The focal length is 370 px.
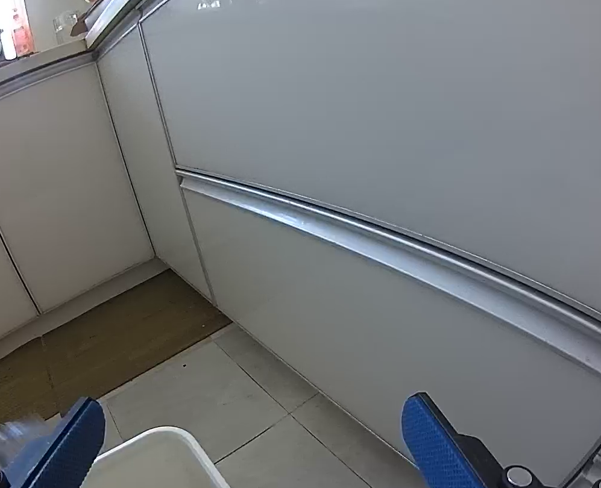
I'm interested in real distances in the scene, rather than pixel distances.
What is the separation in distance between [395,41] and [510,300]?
209 mm

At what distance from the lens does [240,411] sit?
0.645 metres

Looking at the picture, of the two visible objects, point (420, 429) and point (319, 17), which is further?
point (319, 17)

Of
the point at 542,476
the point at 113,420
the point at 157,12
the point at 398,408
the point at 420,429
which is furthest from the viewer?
the point at 113,420

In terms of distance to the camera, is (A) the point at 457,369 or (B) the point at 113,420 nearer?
(A) the point at 457,369

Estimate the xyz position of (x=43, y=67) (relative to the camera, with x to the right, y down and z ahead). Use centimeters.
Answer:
(-62.4, -48.4, 70.4)

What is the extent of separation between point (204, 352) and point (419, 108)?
71.6 cm

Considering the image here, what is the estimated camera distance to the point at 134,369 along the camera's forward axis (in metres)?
0.767

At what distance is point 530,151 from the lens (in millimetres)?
200

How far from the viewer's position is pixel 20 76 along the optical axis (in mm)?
671

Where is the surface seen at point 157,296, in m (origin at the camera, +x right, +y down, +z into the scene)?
(-0.415, 0.148, 1.020)

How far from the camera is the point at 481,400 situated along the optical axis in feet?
0.974

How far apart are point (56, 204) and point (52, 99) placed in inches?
11.34

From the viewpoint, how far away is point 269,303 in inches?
22.84

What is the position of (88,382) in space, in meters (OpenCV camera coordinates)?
(-0.499, 0.319, 0.734)

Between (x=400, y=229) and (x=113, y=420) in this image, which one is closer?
(x=400, y=229)

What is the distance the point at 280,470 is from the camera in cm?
52.6

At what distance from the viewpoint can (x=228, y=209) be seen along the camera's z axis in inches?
21.99

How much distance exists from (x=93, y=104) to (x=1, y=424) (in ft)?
2.828

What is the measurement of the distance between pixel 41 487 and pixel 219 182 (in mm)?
516

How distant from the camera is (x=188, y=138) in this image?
56.6 cm

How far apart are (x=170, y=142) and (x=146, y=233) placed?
0.490 metres

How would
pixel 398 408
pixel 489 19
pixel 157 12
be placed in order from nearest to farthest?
pixel 489 19 → pixel 398 408 → pixel 157 12
